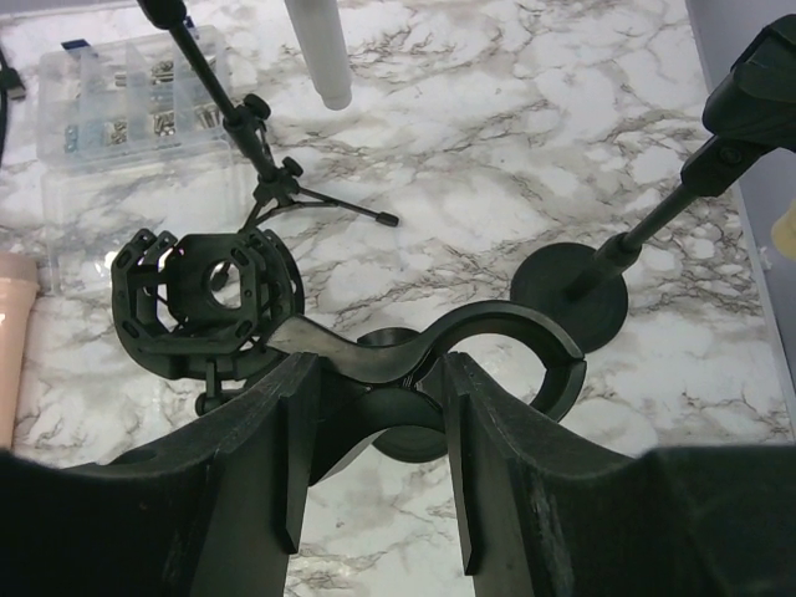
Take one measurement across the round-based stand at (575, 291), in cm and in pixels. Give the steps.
True span ≈ 10.5 cm
Endpoints: (528, 258), (622, 324)
Apparent span = √((622 − 528)² + (324 − 258)²) = 115 px
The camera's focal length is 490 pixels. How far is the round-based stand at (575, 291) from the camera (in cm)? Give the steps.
Distance from the camera = focal length × true span ÷ apparent span = 490 × 10.5 ÷ 115 = 44.7 cm
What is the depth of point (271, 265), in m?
0.27
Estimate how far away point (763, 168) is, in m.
0.49
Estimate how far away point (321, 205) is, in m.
0.48
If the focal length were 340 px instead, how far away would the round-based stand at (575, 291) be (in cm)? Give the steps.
Distance from the camera = focal length × true span ÷ apparent span = 340 × 10.5 ÷ 115 = 31.0 cm
